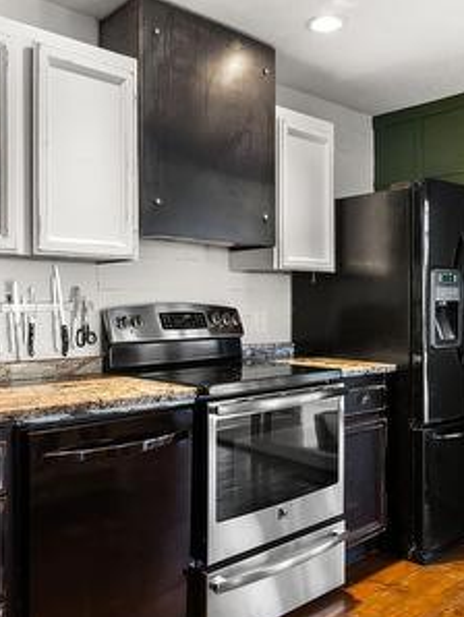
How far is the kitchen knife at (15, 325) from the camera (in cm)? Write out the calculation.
Opposite edges: (16, 280), (16, 360)
Physical span across the line of sight ≈ 30.7 cm
Span in the image = 360 - 280 = 80 px
Focal length ≈ 600 px
Depth = focal length · physical span / span in the image = 600 · 30.7 / 80 = 230.2 cm
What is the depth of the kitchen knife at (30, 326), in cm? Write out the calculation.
Opposite edges: (30, 287), (30, 357)
Physical span across the line of sight ≈ 27.5 cm
Span in the image = 357 - 287 = 70 px
Depth = focal length · physical span / span in the image = 600 · 27.5 / 70 = 235.7 cm
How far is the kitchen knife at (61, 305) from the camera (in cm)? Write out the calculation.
Opposite edges: (55, 265), (66, 356)
Physical span across the line of sight ≈ 37.4 cm
Span in the image = √((66 - 55)² + (356 - 265)²) = 92 px
Depth = focal length · physical span / span in the image = 600 · 37.4 / 92 = 243.9 cm
